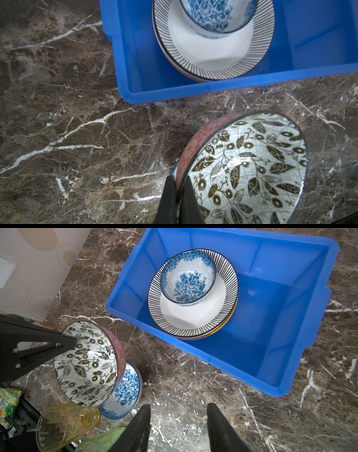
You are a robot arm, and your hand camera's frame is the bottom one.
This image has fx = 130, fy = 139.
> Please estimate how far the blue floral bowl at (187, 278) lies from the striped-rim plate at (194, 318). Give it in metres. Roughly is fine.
Estimated: 0.10m.
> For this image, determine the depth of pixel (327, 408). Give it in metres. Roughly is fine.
Somewhere near 0.22m.
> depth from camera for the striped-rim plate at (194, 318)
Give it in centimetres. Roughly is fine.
Looks like 29cm.
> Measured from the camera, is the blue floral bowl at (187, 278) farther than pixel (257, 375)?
yes
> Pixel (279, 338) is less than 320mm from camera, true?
yes
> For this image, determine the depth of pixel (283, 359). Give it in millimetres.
Looks like 188mm.
